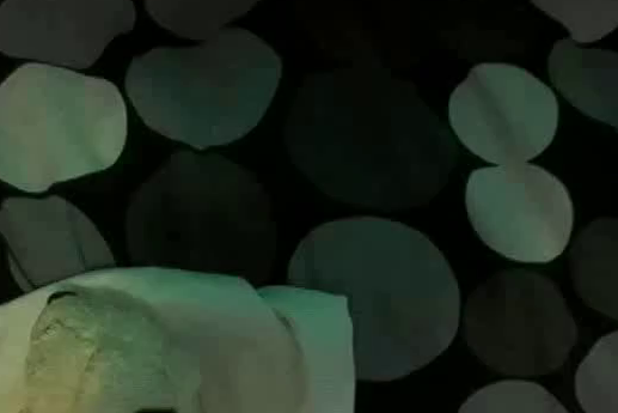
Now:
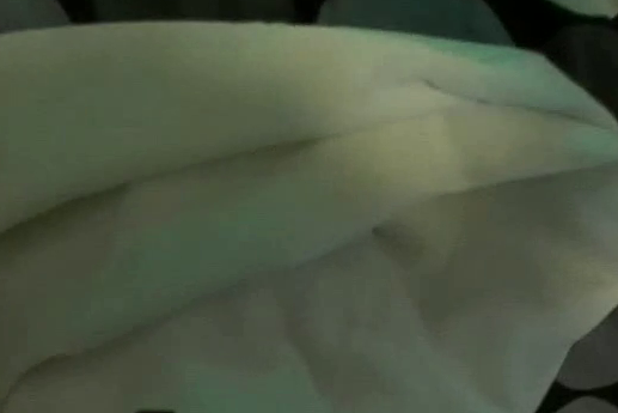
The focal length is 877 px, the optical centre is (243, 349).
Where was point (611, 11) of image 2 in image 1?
[546, 258]
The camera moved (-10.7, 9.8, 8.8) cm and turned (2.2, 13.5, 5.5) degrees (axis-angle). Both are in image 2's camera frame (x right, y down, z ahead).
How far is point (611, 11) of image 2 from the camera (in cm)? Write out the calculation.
In image 1: (546, 258)
Lens distortion: small
Corrected for the turn = (546, 258) rotated by (-2.2, -13.5, -5.5) degrees = (320, 278)
Parallax in x = 320 - 611 = -291 px
Pixels from centre = 320 - 243 = 77 px
Depth = (focal length * move right - pixels from centre * move ahead) / parallax = (877 * (-10.7) - 77 * 8.8) / (-291) = (-9383.9 - 677.6) / (-291) = -10061.5 / (-291) = 34.6 cm
